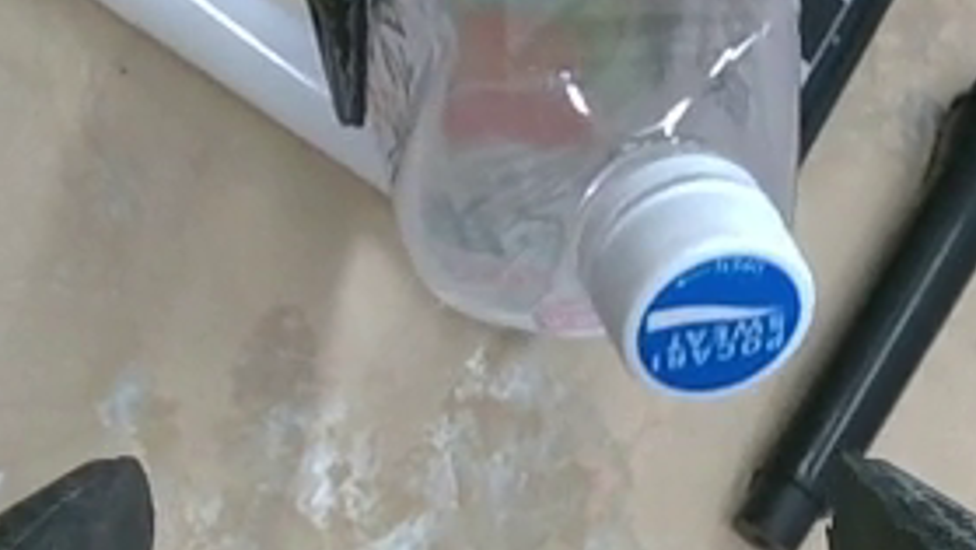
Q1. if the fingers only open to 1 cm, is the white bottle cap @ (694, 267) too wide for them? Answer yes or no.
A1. yes

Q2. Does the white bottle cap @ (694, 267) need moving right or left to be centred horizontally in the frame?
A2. left

